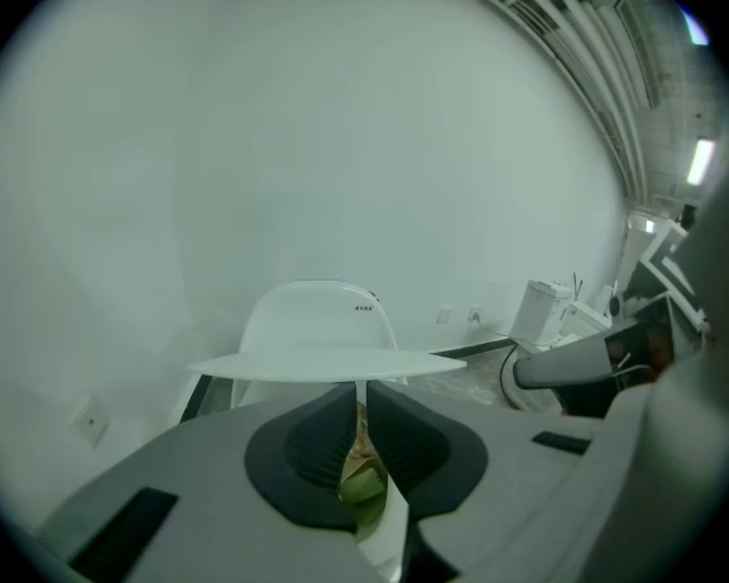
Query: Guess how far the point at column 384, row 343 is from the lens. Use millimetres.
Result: 483 mm.
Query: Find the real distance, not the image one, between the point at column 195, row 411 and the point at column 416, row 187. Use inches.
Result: 50.0 in.
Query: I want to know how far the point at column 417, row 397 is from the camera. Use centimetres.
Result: 8.1 cm.
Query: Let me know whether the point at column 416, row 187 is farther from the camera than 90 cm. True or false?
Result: False.
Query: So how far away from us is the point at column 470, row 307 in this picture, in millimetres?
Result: 993 mm.
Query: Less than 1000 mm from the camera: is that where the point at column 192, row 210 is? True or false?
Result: True.
